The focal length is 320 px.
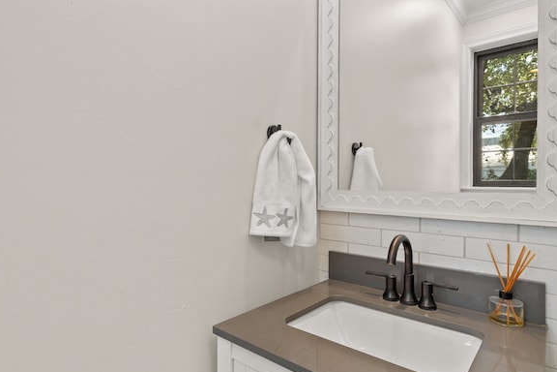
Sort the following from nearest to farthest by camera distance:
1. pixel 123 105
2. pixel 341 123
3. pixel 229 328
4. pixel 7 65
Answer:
pixel 7 65
pixel 123 105
pixel 229 328
pixel 341 123

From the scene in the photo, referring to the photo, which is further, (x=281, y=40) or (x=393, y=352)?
(x=281, y=40)

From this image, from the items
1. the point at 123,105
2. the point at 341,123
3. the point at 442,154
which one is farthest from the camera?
the point at 341,123

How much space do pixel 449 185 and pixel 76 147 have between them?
3.29ft

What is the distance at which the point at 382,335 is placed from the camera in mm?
969

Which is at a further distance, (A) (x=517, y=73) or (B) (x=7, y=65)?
(A) (x=517, y=73)

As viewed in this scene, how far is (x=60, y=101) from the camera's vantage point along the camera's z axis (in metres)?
0.61

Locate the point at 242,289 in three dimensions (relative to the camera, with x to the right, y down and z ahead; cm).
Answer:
(-11, 31, 97)

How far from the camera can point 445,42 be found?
41.1 inches

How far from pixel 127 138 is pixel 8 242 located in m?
0.30

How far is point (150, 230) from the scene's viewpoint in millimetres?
753

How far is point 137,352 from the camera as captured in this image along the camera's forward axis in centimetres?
73

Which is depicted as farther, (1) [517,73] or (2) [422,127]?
(2) [422,127]

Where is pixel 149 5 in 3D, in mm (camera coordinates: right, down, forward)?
(-302, -420, 746)

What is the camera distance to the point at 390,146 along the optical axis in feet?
3.80

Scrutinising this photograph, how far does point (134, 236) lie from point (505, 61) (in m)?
1.09

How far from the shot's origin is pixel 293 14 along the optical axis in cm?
116

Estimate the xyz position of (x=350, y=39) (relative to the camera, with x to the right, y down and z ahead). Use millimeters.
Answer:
(273, -558, 1246)

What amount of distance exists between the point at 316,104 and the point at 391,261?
670mm

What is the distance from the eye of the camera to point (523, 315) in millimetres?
886

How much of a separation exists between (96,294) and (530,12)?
4.21 ft

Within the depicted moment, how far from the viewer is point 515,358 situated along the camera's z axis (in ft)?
2.34

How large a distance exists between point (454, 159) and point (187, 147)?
0.80 metres
